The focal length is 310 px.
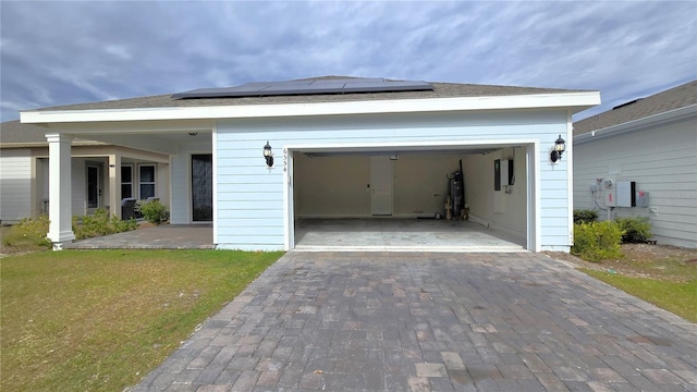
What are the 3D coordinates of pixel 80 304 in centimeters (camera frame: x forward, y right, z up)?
(362, -309, -125)

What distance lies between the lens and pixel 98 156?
11.3 meters

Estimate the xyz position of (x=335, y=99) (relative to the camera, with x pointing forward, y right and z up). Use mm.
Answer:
(6371, -254, 1952)

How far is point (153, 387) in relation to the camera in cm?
209

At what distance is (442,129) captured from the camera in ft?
20.3

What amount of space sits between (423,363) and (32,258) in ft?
24.9

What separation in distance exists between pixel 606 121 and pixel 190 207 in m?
13.2

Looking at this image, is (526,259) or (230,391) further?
(526,259)

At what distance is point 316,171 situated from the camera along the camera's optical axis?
41.6ft

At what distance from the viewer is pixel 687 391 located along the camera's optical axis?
198cm

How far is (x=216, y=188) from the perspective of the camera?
6.48 meters

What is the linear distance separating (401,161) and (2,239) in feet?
37.9

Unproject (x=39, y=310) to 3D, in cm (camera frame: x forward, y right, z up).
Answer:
(345, -338, -126)

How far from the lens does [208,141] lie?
10.1 metres

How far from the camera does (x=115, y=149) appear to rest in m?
11.1

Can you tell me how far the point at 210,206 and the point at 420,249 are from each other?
7.30m

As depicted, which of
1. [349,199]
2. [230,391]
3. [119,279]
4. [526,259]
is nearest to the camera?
[230,391]

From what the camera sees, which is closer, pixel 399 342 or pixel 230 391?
pixel 230 391

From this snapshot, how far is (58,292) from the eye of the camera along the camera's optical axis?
4051mm

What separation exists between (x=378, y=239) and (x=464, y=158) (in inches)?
243

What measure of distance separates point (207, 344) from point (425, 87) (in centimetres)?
651

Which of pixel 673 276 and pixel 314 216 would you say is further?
pixel 314 216

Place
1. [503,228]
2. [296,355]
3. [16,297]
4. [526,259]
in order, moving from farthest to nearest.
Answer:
[503,228]
[526,259]
[16,297]
[296,355]
